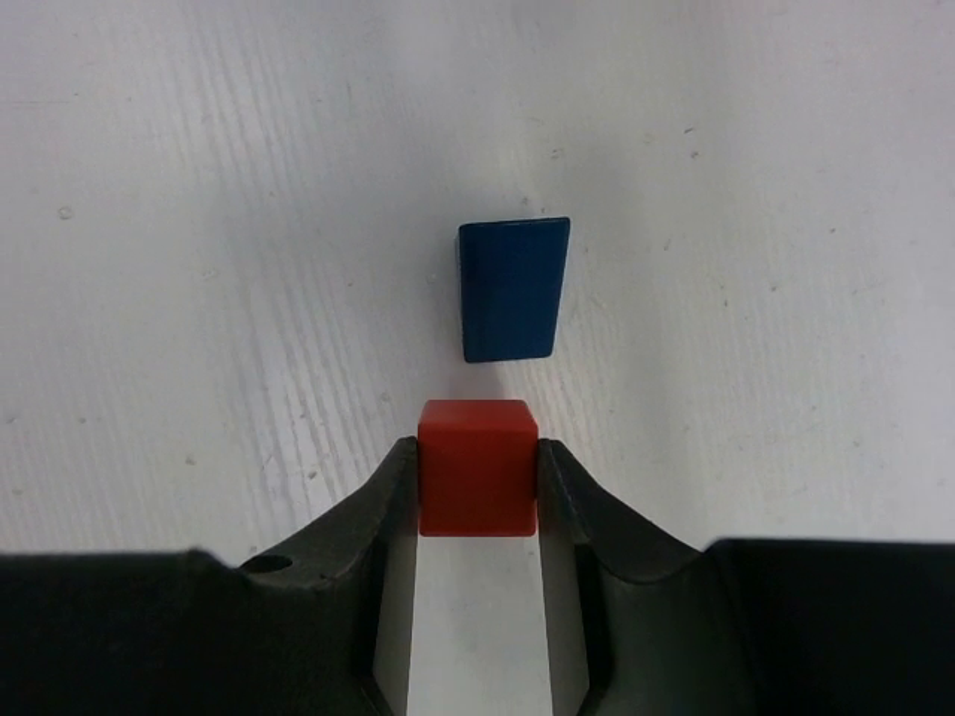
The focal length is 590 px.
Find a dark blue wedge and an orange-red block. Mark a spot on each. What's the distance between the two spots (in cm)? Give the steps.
Dark blue wedge: at (515, 288), depth ≈ 17.3 cm
Orange-red block: at (475, 467), depth ≈ 14.2 cm
Gap in the image plane ≈ 4.9 cm
Depth gap = 17.3 - 14.2 = 3.1 cm
Total distance = √(gap in the image plane² + depth gap²) = √(4.9² + 3.1²) = 5.8 cm
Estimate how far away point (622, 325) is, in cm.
18.2
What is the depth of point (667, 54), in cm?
17.2
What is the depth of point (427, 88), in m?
0.170
